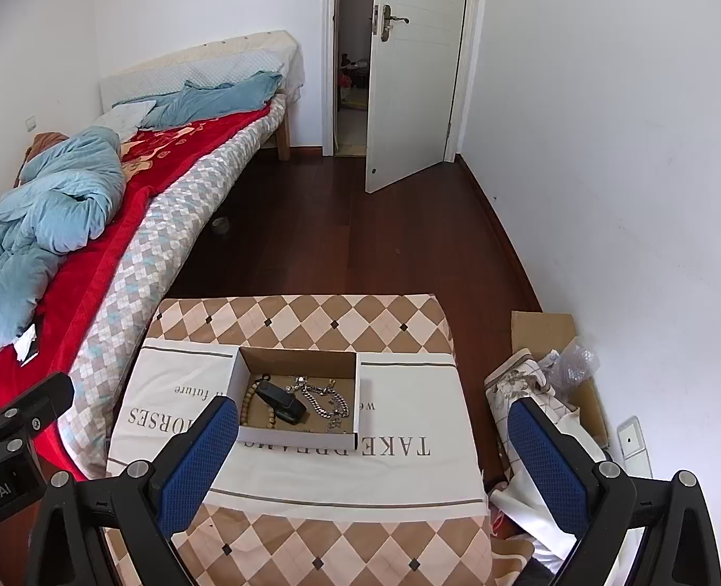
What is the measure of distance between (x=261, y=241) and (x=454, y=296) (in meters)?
0.91

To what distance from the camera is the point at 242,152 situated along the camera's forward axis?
1.20 metres

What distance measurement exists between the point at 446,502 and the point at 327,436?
7.41 inches

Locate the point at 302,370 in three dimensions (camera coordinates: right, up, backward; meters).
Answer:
(-0.089, -0.118, -0.482)

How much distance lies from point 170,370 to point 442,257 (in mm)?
1208

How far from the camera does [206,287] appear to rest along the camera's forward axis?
1.26 metres

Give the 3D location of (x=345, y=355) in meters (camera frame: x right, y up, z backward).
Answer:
(-0.021, -0.087, -0.452)

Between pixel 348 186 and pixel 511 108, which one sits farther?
pixel 348 186

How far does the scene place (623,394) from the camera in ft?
1.99

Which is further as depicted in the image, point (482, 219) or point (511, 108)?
point (482, 219)

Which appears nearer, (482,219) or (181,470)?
(181,470)

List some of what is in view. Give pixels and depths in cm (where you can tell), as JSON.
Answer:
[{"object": "silver chain", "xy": [325, 401]}, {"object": "wooden bead bracelet", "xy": [248, 400]}, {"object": "bed", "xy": [164, 222], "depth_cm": 77.2}, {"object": "checked table", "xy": [291, 317], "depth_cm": 57.8}, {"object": "shallow cardboard box", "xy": [246, 370], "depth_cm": 47.4}]

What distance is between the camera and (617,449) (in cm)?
57.4

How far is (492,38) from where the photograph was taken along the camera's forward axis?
130.5cm

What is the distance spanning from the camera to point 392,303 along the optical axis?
23.97 inches

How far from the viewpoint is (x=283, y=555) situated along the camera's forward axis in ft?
1.00

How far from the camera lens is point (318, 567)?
295 millimetres

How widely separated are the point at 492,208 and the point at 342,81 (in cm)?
275.9
